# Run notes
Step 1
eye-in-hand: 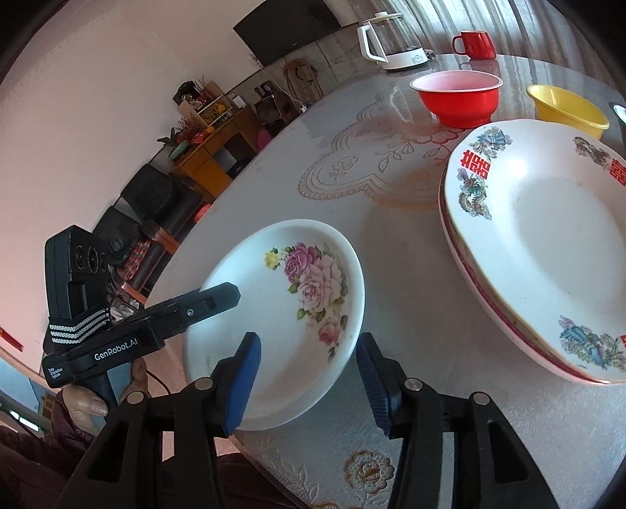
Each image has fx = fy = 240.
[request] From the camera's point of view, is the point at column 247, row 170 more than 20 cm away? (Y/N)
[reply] Y
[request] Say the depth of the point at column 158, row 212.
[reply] 198.7 cm
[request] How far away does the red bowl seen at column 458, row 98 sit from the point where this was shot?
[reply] 14.3 cm
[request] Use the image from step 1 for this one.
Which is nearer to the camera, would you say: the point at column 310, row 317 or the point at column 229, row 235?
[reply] the point at column 310, row 317
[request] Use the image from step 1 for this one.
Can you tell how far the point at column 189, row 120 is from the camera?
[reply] 207.7 cm
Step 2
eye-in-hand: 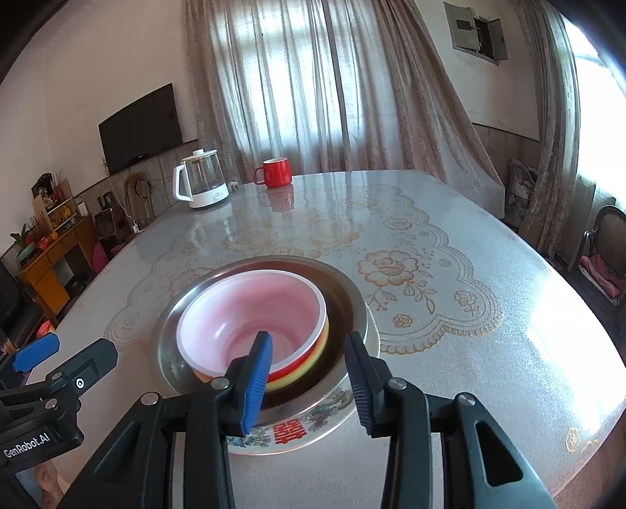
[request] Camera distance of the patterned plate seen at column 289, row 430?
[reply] 12.5 cm
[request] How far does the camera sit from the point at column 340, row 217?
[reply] 46.0 cm
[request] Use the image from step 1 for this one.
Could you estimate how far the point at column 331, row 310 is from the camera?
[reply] 13.5 cm
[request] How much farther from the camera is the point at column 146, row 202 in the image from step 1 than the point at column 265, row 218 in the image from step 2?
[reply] 145.0 cm
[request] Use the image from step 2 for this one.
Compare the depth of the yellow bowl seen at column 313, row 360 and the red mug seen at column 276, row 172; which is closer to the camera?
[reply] the yellow bowl
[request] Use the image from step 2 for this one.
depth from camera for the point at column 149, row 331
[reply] 25.8 cm
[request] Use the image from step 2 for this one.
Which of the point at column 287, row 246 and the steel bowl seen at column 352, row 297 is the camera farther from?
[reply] the point at column 287, row 246
